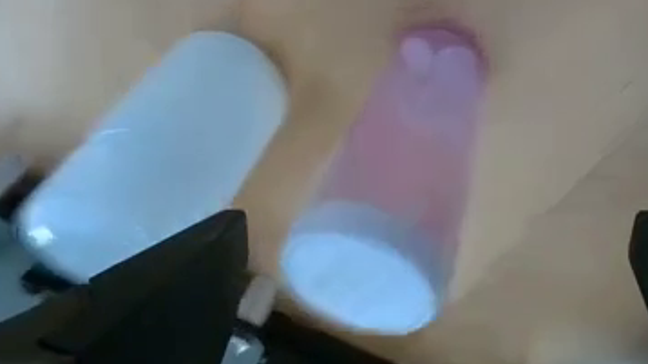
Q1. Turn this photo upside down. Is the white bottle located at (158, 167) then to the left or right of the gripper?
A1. Right.

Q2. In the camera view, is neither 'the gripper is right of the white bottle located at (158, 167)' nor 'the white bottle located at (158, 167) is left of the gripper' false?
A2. Yes.

